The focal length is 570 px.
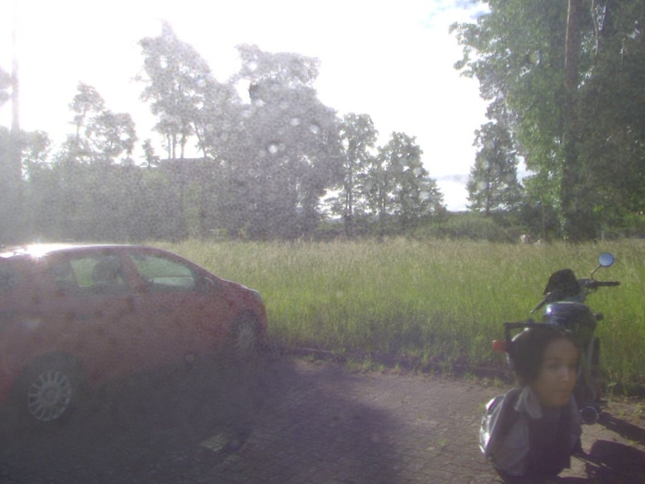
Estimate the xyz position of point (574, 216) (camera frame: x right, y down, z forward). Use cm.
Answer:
(1017, -101, 2325)

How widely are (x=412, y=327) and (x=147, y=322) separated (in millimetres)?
3234

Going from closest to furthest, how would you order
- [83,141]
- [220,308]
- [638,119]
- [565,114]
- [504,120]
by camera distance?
[220,308] → [638,119] → [565,114] → [504,120] → [83,141]

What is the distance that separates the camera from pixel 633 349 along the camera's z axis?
586cm

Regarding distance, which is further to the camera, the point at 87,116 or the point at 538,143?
the point at 87,116

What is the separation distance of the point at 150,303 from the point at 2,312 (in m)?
1.40

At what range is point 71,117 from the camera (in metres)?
75.8

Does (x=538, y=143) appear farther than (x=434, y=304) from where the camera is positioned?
Yes

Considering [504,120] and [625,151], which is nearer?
[625,151]

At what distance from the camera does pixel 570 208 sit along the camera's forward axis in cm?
2323

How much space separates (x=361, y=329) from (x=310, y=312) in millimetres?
934

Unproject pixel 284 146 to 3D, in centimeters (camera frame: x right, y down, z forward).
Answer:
(-404, -972, 6055)

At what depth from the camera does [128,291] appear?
5.62 metres

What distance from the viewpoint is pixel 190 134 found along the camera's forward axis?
5126 centimetres

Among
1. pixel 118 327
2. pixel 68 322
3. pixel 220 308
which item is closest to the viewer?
pixel 68 322

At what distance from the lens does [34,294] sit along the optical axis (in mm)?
4676

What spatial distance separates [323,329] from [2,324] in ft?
13.1

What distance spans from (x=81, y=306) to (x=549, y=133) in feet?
78.5

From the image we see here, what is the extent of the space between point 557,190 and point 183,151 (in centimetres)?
3994

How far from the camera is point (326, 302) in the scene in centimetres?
824

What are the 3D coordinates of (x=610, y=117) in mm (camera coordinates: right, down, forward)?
(9033, -3759, 18019)

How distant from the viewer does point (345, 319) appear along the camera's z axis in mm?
7507

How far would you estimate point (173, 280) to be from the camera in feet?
21.3
